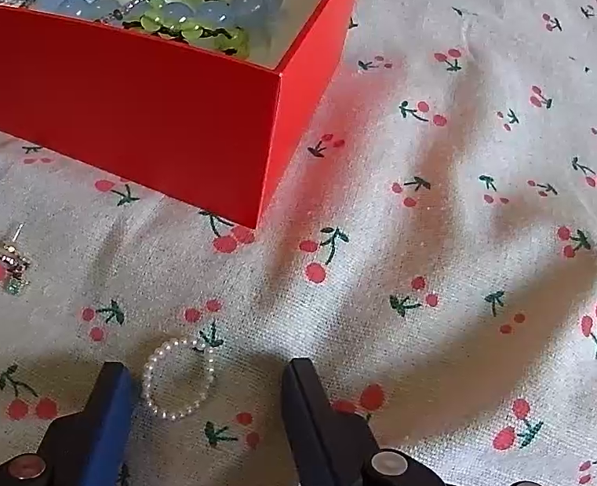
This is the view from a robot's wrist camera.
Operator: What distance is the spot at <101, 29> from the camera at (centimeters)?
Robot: The range from the camera to the spot at <101, 29> is 9.5 centimeters.
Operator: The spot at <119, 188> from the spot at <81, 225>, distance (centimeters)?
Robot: Taking depth into account, the spot at <119, 188> and the spot at <81, 225> are 1.7 centimeters apart.
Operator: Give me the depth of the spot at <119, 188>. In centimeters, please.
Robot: The camera sees the spot at <119, 188> at a depth of 13.7 centimeters.
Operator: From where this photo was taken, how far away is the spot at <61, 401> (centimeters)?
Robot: The camera sees the spot at <61, 401> at a depth of 10.7 centimeters.
